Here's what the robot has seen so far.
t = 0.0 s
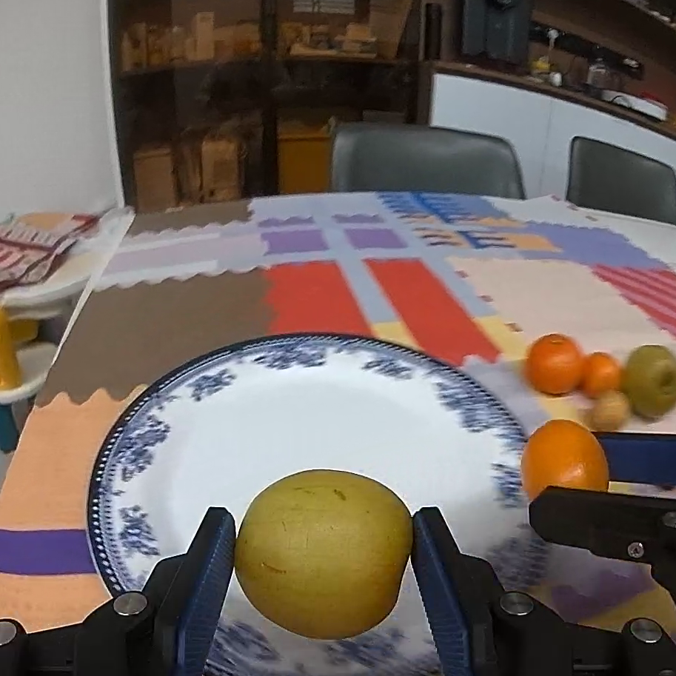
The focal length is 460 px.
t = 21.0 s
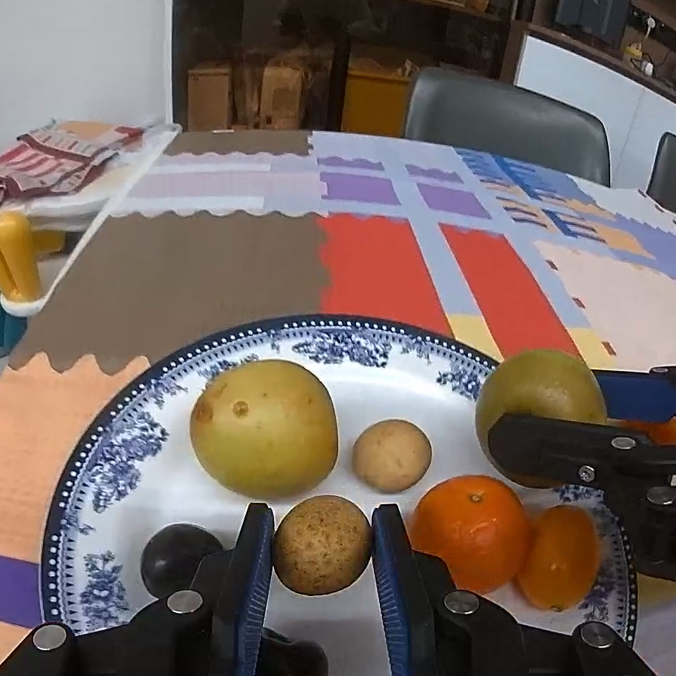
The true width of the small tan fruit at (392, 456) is 3 centimeters.
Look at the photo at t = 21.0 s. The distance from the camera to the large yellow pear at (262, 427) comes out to 13 centimeters.
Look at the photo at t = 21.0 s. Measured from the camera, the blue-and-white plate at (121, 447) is 16 centimeters away.
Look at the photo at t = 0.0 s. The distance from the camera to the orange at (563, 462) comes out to 13 centimeters.
